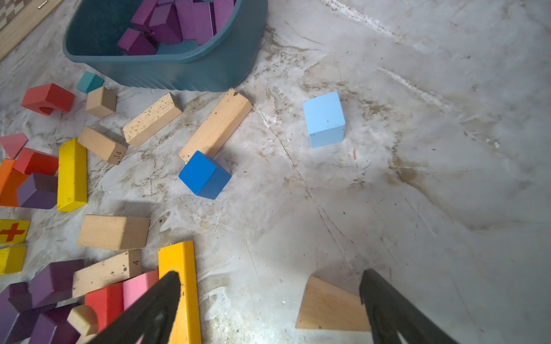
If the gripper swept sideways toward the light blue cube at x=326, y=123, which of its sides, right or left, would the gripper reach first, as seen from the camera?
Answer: Left
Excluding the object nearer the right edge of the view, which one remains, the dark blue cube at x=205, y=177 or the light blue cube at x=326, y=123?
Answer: The dark blue cube
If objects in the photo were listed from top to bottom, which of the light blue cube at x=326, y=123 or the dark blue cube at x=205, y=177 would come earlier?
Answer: The light blue cube
